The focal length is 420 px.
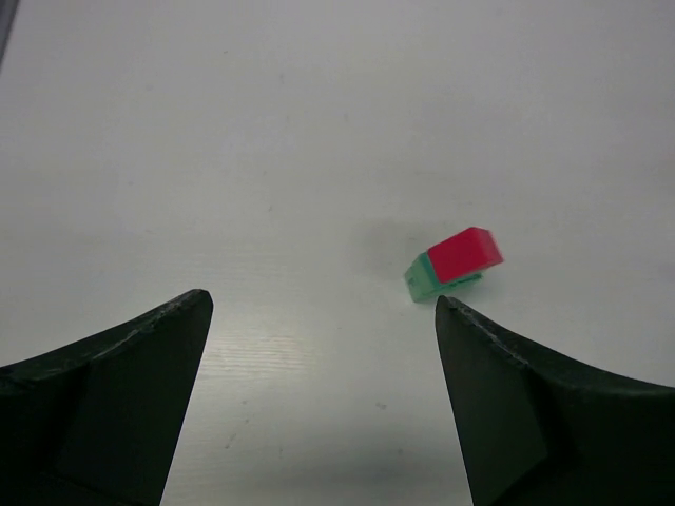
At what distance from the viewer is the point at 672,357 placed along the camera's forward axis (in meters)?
0.39

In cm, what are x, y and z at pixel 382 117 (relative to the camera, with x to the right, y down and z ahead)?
(4.9, -15.3, 45.3)

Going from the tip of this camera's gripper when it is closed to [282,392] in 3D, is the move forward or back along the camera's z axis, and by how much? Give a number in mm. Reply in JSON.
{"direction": "forward", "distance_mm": 209}

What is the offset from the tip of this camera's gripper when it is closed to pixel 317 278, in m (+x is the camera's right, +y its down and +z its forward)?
(-0.012, 0.004, 0.242)

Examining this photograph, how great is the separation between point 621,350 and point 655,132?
0.878ft

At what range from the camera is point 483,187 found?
1.430 ft

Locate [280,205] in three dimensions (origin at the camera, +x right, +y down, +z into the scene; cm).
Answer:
(-5.7, -5.2, 41.2)

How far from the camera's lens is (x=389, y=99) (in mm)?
461

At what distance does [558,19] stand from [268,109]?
0.39m

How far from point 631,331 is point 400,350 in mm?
230

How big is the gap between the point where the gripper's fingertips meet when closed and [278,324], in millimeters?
235

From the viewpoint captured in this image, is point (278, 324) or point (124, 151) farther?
point (124, 151)

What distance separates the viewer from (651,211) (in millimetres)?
442

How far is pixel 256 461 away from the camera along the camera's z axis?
1.116ft

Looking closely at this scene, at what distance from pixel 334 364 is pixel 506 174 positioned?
271 mm

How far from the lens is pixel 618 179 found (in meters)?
0.45

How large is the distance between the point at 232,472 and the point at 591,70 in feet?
1.93

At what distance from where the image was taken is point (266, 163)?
1.394 feet

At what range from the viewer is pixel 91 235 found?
0.39 meters

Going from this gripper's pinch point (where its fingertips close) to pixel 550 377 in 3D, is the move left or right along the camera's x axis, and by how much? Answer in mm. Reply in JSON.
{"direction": "right", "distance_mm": 45}

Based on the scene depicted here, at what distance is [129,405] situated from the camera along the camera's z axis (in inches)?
3.72

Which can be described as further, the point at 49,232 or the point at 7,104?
the point at 7,104

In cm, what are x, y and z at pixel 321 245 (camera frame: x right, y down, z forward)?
(-1.6, -1.1, 40.2)

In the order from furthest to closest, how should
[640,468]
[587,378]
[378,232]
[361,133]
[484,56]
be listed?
[484,56], [361,133], [378,232], [587,378], [640,468]

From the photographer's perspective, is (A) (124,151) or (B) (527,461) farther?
(A) (124,151)

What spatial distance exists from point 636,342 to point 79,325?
1.699 ft

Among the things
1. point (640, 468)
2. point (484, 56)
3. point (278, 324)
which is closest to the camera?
point (640, 468)
